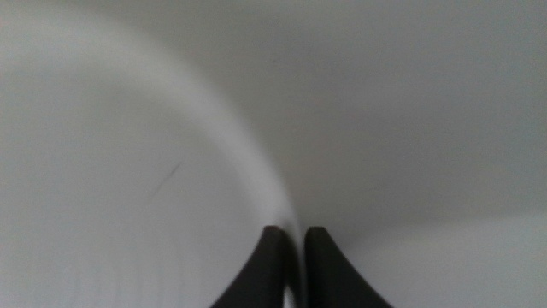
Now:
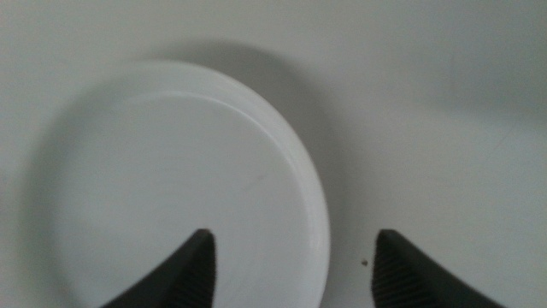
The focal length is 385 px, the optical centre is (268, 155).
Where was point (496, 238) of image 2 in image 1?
out of view
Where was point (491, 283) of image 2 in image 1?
out of view
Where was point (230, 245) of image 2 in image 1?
out of view
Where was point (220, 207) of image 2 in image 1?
out of view
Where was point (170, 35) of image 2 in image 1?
out of view
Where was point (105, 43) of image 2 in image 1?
out of view
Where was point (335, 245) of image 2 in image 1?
out of view
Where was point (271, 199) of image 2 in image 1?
out of view
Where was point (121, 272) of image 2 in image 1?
out of view
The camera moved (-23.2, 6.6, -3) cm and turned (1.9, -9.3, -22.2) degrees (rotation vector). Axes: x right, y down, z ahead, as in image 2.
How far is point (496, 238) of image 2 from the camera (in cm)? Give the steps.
In image 1: out of view, so can't triangulate
Depth by eye ≈ 18.0 cm
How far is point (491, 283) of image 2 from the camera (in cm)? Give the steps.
In image 1: out of view, so can't triangulate
Depth by eye ≈ 18.0 cm
